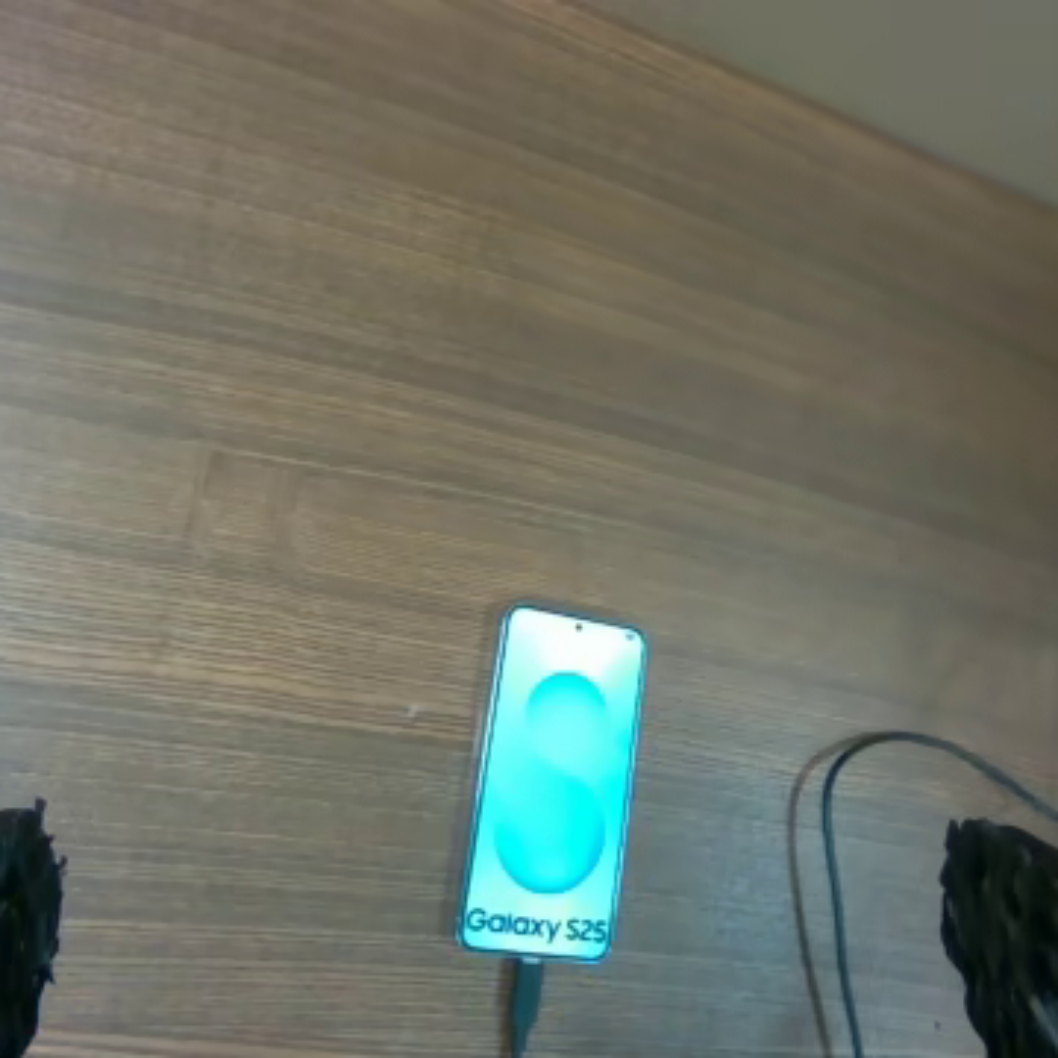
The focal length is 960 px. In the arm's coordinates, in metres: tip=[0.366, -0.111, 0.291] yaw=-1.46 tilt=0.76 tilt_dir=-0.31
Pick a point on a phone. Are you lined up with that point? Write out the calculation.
Phone: pixel (539, 894)
Going straight down, the gripper lands at: (234, 772)
Offset right in the image ≈ 0.127 m
Offset up in the image ≈ -0.050 m
Image right, in the arm's axes = (cos(yaw), sin(yaw)) = (cos(-1.46), sin(-1.46)) = (0.111, -0.994)
Image up, in the arm's axes = (-sin(yaw), cos(yaw)) = (0.994, 0.111)
Move = offset right × image right + offset up × image up = 0.127 × (0.111, -0.994) + (-0.050) × (0.994, 0.111) = (-0.036, -0.132) m
Target = tip + move = (0.366, -0.111) + (-0.036, -0.132) = (0.330, -0.243) m
Length of the move = √((-0.036)² + (-0.132)²) = 0.137 m
Lined up (within 0.02 m)? 0.137 ≥ 0.02, so no
